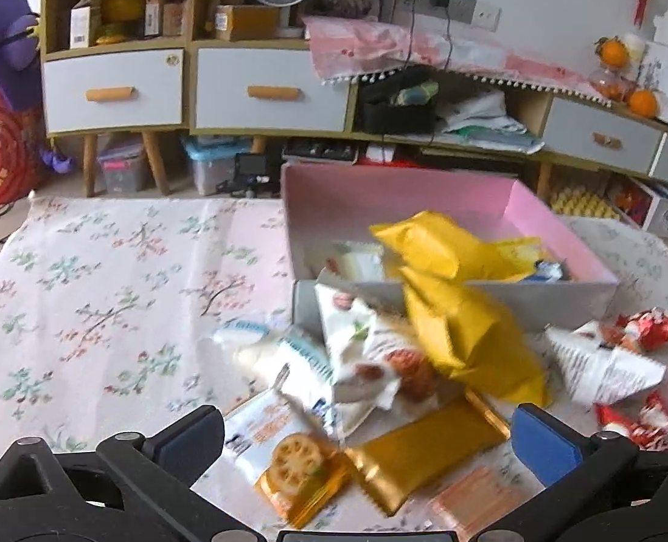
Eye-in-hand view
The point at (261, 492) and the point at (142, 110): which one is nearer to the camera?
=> The point at (261, 492)
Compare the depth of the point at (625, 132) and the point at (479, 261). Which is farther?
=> The point at (625, 132)
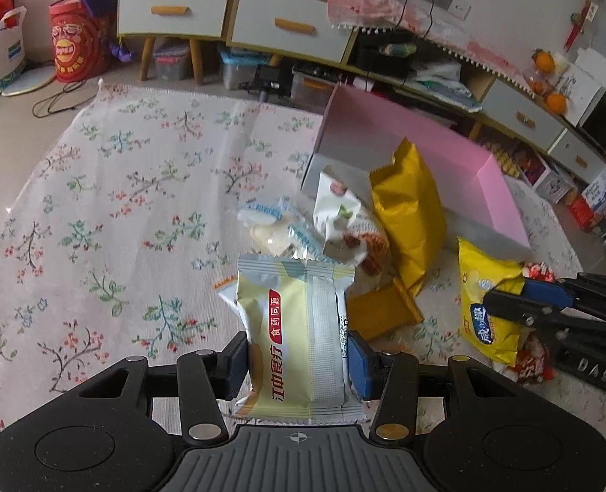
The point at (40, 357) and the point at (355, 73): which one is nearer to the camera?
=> The point at (40, 357)
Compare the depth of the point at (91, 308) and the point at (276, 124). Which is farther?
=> The point at (276, 124)
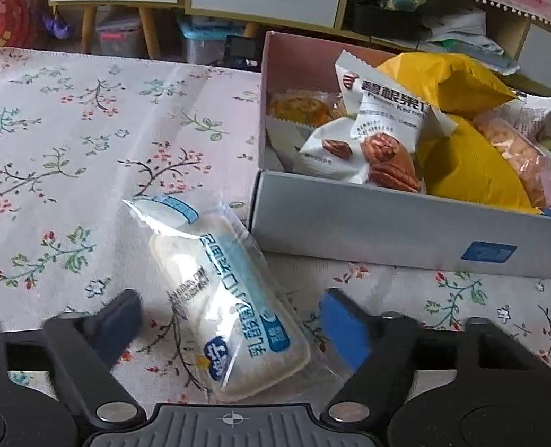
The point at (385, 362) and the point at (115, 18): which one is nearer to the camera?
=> The point at (385, 362)
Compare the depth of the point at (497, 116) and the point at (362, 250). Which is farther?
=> The point at (497, 116)
